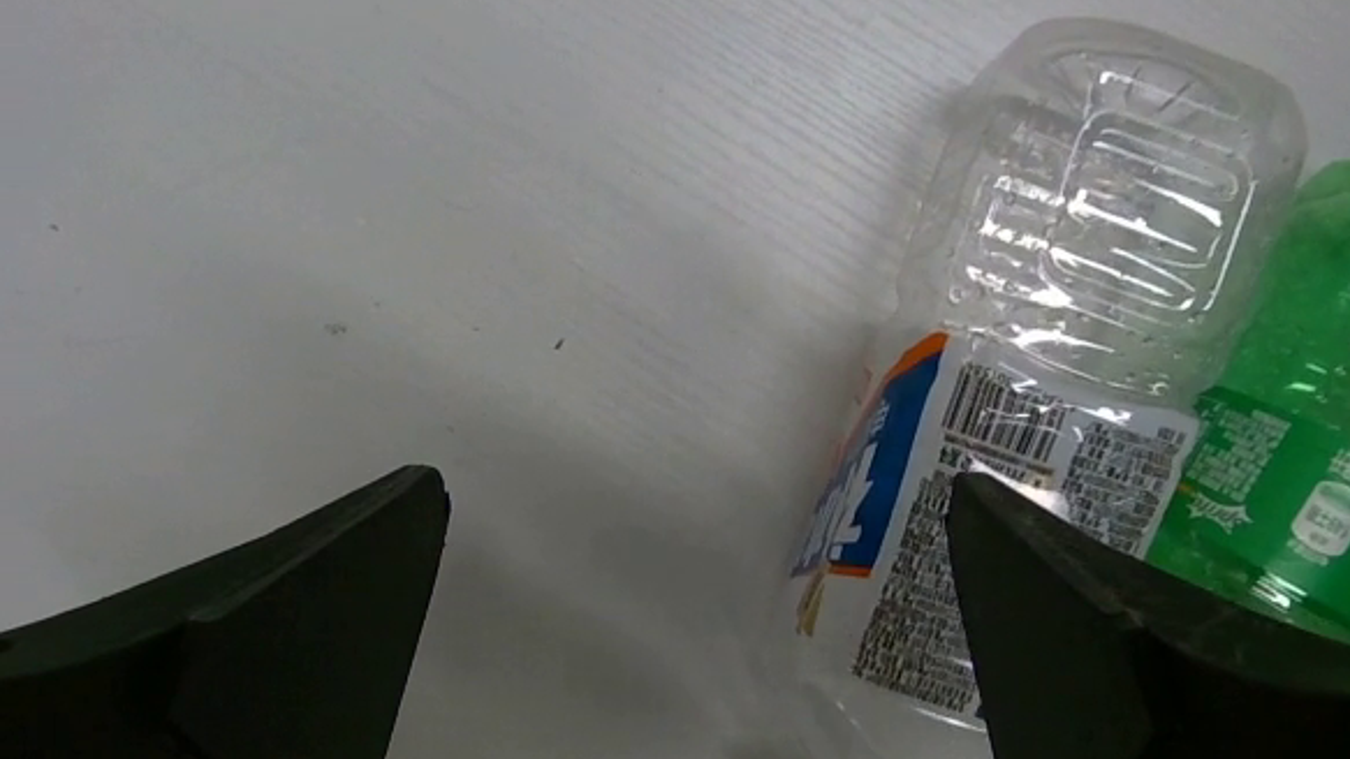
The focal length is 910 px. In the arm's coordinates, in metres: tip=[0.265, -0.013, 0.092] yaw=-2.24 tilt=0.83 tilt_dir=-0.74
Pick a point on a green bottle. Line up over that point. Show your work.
Green bottle: pixel (1330, 470)
Spot straight below the gripper: (681, 433)
Gap right in the picture ≈ 0.129 m
Gap up in the picture ≈ -0.003 m
Picture right, in the arm's axes = (cos(yaw), sin(yaw)) = (cos(-2.24), sin(-2.24)) = (-0.620, -0.784)
Picture up, in the arm's axes = (-sin(yaw), cos(yaw)) = (0.784, -0.620)
Move = gap right × picture right + gap up × picture up = 0.129 × (-0.620, -0.784) + (-0.003) × (0.784, -0.620) = (-0.082, -0.099) m
New position = tip + move = (0.265, -0.013) + (-0.082, -0.099) = (0.183, -0.112) m
Length of the move = √((-0.082)² + (-0.099)²) = 0.129 m
Lined up before the move (within 0.02 m)? 0.129 ≥ 0.02, so no
